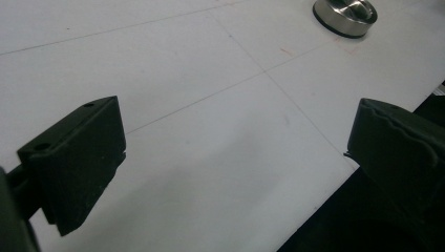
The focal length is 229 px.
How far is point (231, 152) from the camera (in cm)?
15.5
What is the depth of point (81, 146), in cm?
6.1
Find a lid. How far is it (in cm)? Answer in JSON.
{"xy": [346, 14], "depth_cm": 25.5}
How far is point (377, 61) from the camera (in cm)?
25.5
